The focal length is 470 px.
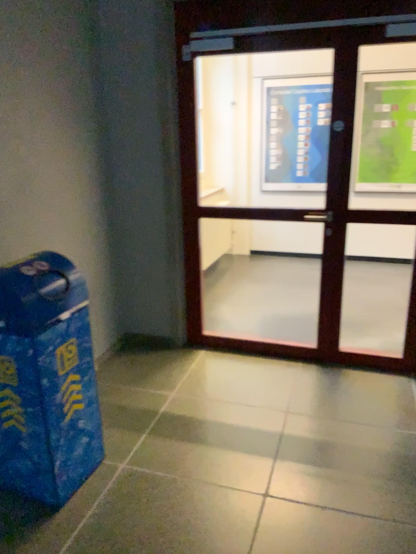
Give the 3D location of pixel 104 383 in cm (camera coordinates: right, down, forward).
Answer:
(-69, 75, 311)

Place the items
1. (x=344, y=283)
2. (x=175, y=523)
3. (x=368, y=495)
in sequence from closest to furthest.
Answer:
(x=175, y=523), (x=368, y=495), (x=344, y=283)

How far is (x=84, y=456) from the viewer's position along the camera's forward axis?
2.19 meters

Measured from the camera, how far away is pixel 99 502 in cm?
212

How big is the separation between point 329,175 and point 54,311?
1.93 metres

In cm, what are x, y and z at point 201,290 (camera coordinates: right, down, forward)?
(-6, 19, 473)

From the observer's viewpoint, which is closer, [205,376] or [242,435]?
[242,435]

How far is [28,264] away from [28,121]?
2.95 ft

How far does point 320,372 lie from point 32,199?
2.13 m

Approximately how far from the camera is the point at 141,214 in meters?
3.42

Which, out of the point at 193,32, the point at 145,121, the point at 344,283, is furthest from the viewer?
the point at 344,283

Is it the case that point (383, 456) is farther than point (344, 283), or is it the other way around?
point (344, 283)

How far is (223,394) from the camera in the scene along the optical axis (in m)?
2.96

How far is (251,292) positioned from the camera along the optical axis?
486cm

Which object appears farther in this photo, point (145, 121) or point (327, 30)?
point (145, 121)

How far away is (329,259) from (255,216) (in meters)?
0.60

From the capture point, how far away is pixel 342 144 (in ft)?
9.41

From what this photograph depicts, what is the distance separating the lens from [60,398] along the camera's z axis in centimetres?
201

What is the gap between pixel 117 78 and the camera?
3131 mm

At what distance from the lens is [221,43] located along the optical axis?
291cm

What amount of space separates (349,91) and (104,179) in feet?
5.53

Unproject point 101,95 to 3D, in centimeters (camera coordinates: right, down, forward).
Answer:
(-71, -119, 315)

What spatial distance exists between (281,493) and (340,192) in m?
1.80
